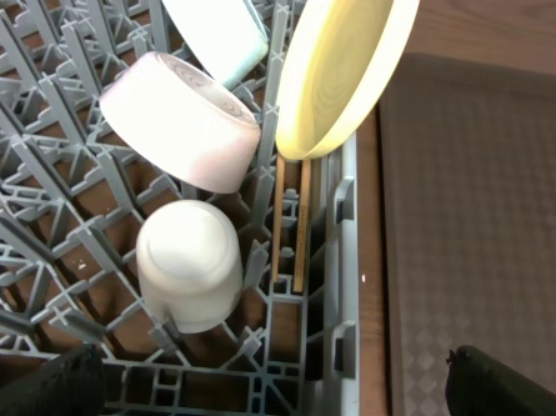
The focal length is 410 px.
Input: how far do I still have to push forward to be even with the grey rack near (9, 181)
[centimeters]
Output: 23.8
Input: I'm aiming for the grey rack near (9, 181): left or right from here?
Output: left
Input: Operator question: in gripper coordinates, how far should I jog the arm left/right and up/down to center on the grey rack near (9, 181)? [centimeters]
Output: 21.3 to the left, 4.0 down
